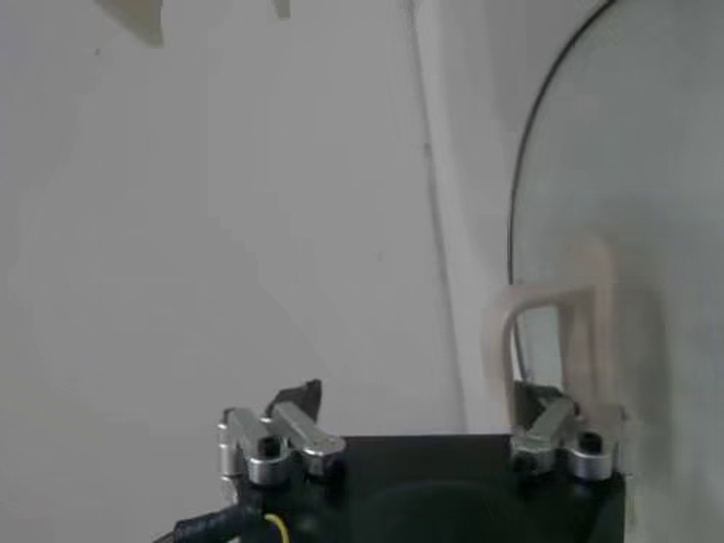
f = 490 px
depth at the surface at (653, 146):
17 centimeters
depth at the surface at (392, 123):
52 centimeters
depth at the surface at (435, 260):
54 centimeters
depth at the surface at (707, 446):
16 centimeters
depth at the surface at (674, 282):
17 centimeters
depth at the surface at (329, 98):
51 centimeters
